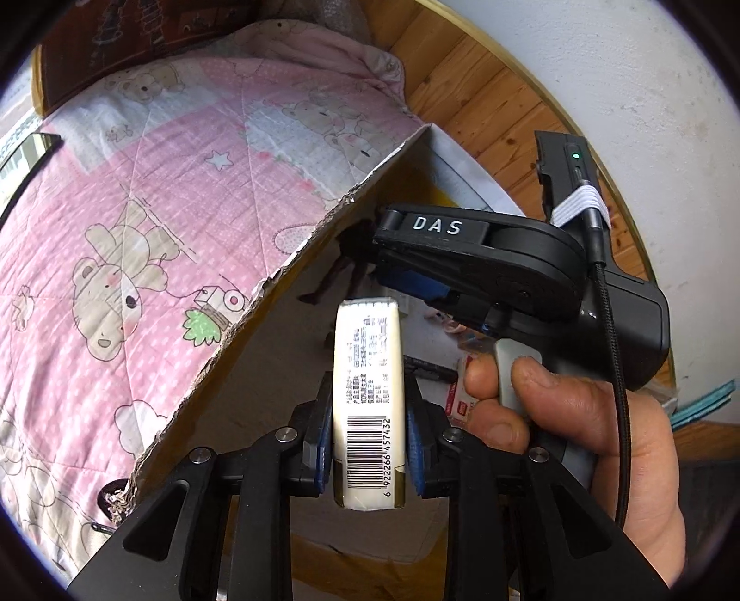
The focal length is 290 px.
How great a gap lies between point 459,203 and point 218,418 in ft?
0.88

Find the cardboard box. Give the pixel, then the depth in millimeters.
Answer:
[296, 259], 97 millimeters

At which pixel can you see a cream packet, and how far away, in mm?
[368,393], 83 mm

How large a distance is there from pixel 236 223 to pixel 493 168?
0.50m

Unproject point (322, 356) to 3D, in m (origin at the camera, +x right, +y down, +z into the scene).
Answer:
(-0.034, 0.038, 0.215)

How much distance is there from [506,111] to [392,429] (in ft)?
1.83

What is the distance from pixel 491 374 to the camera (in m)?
0.11

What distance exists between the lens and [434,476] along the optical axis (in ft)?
0.21

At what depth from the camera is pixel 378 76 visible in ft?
1.33

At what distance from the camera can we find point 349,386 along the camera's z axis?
0.09 metres

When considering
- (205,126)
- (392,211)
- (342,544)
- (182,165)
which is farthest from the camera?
(205,126)

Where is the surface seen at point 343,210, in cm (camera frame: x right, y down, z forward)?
(-1.0, -4.2, 11.8)

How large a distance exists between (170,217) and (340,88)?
0.37 m

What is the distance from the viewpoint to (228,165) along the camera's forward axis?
0.23 meters

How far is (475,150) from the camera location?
1.558ft

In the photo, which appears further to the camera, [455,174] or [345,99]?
[345,99]

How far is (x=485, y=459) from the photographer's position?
6.5 cm

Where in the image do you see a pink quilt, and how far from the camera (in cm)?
(138,208), 17.2 cm

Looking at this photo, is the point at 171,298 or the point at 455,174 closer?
the point at 171,298

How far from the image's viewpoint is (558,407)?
3.21 inches
